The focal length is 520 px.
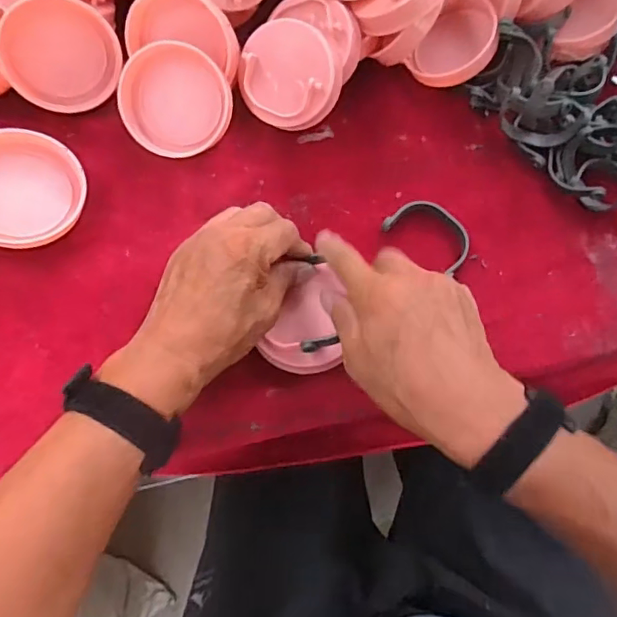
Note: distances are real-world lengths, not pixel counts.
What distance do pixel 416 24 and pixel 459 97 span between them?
87mm

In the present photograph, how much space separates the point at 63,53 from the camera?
449 millimetres

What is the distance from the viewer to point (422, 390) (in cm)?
30.3

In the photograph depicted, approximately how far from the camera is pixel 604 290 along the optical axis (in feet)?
1.432

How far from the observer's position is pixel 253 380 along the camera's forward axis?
402 millimetres

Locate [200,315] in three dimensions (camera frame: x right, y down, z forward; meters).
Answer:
(-0.067, 0.004, 0.340)

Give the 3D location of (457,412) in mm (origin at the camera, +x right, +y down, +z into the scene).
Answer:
(85, 59, 297)

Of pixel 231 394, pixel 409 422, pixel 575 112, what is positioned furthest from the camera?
pixel 575 112

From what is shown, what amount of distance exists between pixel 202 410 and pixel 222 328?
82 mm

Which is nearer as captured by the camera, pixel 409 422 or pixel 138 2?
pixel 409 422

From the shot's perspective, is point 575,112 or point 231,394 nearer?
point 231,394

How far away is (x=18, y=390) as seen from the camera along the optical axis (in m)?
0.412

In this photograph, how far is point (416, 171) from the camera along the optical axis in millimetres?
472

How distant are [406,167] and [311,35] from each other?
143 mm

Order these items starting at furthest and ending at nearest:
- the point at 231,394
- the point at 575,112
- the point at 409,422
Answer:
1. the point at 575,112
2. the point at 231,394
3. the point at 409,422

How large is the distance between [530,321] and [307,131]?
26.4 centimetres

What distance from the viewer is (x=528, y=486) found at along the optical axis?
28.8 cm

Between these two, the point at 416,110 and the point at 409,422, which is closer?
the point at 409,422

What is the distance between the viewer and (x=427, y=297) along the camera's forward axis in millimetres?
321

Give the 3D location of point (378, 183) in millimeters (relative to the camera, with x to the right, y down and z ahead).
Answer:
(65, -116, 469)

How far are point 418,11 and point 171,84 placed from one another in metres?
0.223

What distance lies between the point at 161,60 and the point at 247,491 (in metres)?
0.376

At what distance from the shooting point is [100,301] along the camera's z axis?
426mm
